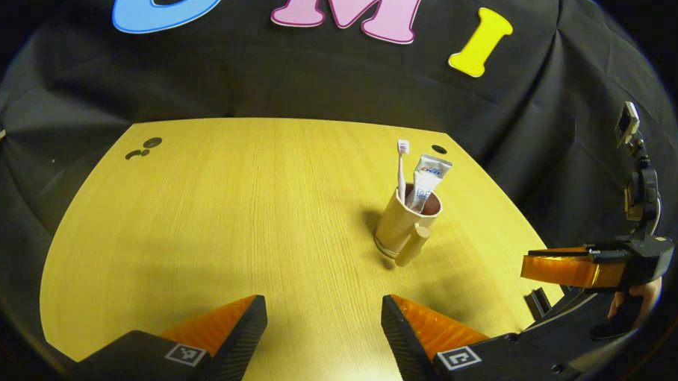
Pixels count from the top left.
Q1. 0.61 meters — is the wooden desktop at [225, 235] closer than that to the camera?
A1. yes

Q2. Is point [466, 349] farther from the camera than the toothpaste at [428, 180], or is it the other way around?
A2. the toothpaste at [428, 180]

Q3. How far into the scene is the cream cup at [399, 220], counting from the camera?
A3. 0.331 meters

